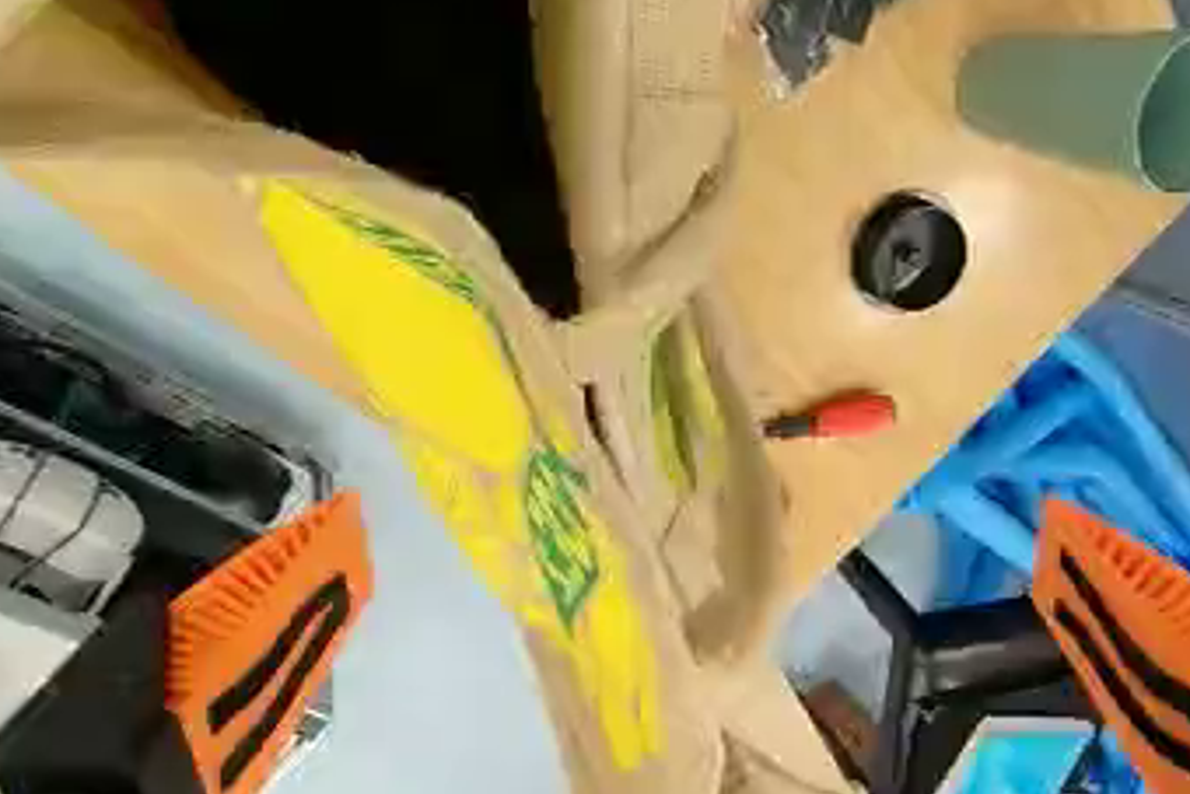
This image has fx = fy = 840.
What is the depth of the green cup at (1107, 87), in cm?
47.4
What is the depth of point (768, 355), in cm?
60.7
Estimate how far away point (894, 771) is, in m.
1.262
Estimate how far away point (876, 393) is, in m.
0.625
